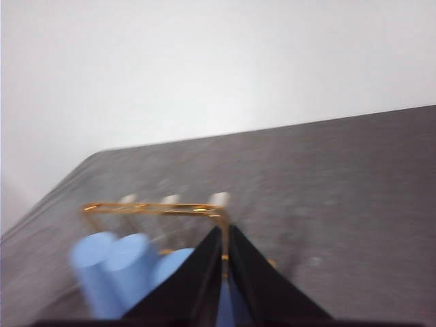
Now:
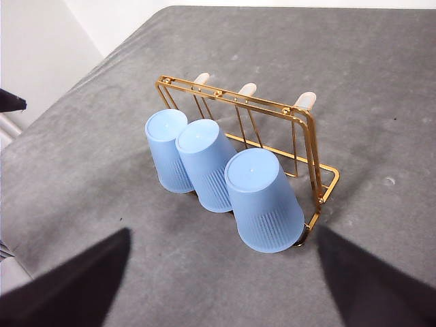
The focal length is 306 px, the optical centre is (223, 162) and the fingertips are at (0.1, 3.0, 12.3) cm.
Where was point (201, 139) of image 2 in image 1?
[128, 253]
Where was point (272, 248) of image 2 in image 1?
out of view
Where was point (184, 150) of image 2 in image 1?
[111, 269]
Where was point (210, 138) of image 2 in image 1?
[137, 250]
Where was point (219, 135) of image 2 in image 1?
[148, 246]
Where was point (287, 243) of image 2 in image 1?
out of view
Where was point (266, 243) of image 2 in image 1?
out of view
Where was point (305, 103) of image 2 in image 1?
[220, 201]
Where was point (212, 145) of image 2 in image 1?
[140, 256]
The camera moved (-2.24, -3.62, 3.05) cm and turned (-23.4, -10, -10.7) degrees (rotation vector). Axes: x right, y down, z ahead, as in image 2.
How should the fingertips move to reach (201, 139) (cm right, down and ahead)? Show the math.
Same point in image 1: (128, 253)
Lens distortion: small
With the camera's turn undone = (128, 253) rotated by (23.4, 10, 10.7) degrees = (183, 112)
Parallax in y = 112 - 139 = -27 px
Pixels from centre = 112 - 162 = -50 px
Depth = (focal length * move down - pixels from centre * move ahead) / parallax = (306 * (-3.62) - (-50) * 3.05) / (-27) = (-1107.72 - (-152.5)) / (-27) = -955.22 / (-27) = 35.4 cm
Right of the camera = (x - centre x) * depth / focal length = (201 - 223) * 35.4 / 306 = -2.5 cm
Down from the camera = (y - centre y) * depth / focal length = (139 - 162) * 35.4 / 306 = -2.7 cm
Offset = (right, down, depth) - fingertips = (-2.5, -2.7, 35.4) - (0.1, 3.0, 12.3) = (-2.6, -5.7, 23.1) cm
Between the fingers? no
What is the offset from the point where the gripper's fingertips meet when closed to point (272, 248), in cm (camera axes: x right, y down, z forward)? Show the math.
Same point in image 1: out of view, so can't triangulate
Estimated depth ~ 33.4 cm
Right of the camera = (x - centre x) * depth / focal length = (272 - 223) * 33.4 / 306 = 5.3 cm
Down from the camera = (y - centre y) * depth / focal length = (248 - 162) * 33.4 / 306 = 9.4 cm
Offset = (right, down, depth) - fingertips = (5.3, 9.4, 33.4) - (0.1, 3.0, 12.3) = (5.2, 6.4, 21.1) cm
Between the fingers? no
